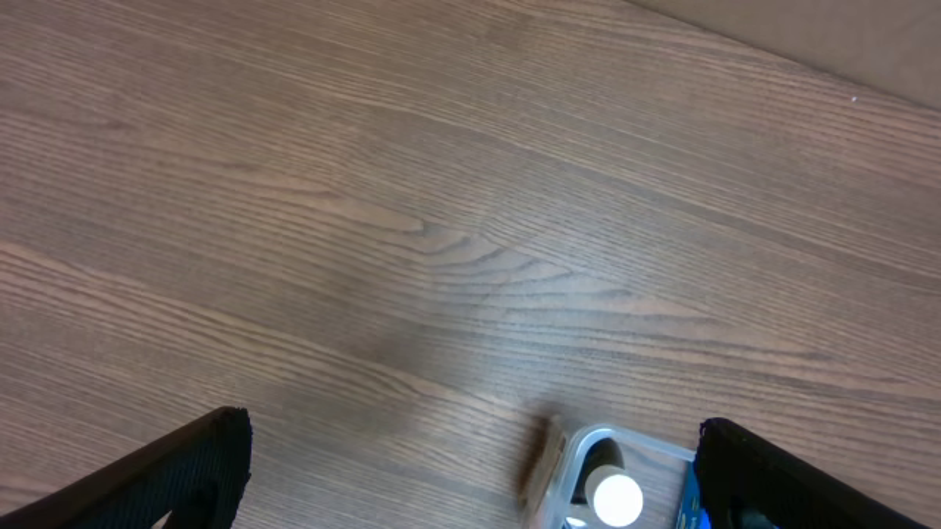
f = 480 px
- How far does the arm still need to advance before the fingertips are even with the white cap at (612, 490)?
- ~122 mm.
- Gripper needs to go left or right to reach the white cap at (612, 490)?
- Right.
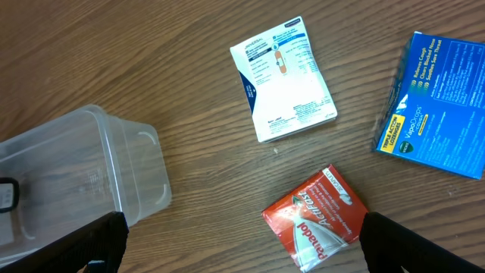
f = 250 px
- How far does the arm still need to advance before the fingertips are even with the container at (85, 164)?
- ~241 mm.
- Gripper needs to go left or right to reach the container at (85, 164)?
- Left.
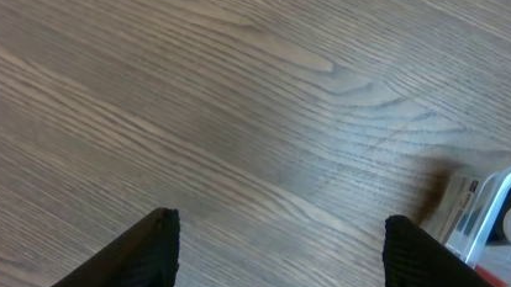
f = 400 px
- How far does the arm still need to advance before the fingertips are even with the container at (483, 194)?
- ~143 mm.
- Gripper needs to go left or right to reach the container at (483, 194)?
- Right.
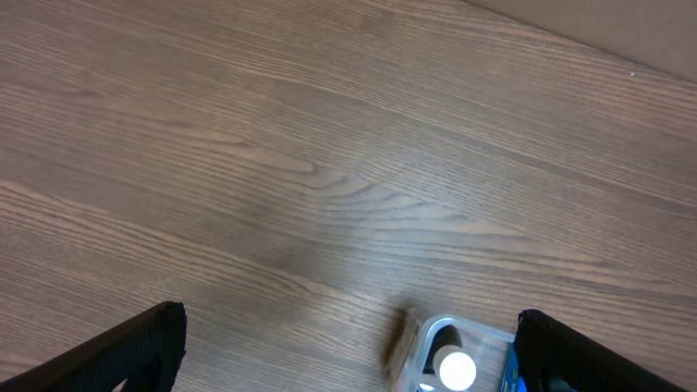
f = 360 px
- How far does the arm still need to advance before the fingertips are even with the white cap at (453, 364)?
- ~121 mm.
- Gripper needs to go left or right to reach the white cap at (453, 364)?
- Right.
